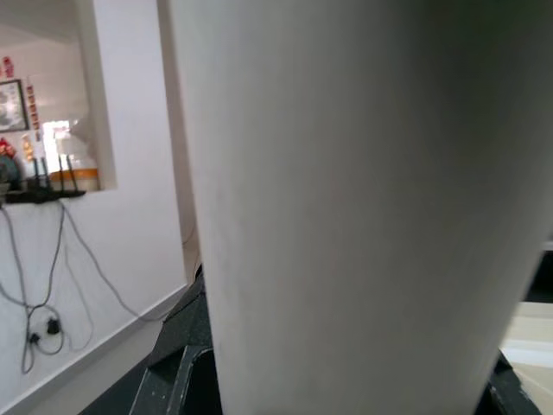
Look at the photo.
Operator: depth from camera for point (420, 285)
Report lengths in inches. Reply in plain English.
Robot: The z-distance from the camera to point (420, 285) is 2 inches.
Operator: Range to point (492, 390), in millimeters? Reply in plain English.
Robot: Point (492, 390) has a depth from the camera of 64 millimeters.
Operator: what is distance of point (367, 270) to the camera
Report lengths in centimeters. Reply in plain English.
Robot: Measured from the camera, point (367, 270) is 5 centimeters away.
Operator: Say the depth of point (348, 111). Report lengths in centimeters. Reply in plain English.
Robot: Point (348, 111) has a depth from the camera of 4 centimeters.
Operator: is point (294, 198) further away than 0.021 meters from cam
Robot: yep
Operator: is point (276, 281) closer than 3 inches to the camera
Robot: yep
